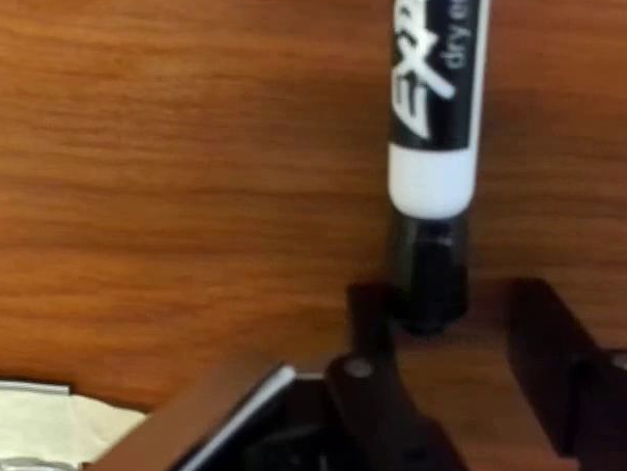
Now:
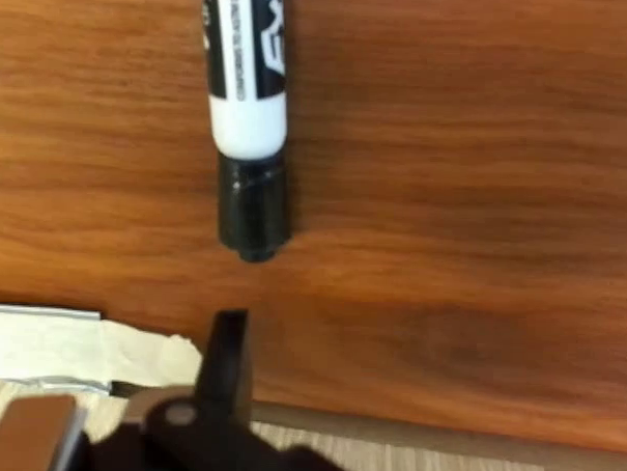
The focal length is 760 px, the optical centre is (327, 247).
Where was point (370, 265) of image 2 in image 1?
hidden
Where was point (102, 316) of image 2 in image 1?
[71, 391]
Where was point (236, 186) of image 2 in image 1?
moved
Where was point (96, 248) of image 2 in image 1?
[66, 315]
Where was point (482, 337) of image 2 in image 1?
[498, 413]
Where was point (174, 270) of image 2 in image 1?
[153, 339]
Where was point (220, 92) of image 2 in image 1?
moved
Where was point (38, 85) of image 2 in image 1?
[3, 134]
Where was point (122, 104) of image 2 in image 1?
[96, 155]
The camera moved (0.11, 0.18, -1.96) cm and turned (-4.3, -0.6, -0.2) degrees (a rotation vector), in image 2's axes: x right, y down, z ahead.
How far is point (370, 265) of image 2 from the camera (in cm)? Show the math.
Match in image 1: hidden, so can't triangulate
Depth ~ 19.5 cm
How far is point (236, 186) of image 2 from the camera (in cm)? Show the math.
Match in image 1: it moved, so can't triangulate
Depth ~ 17.7 cm
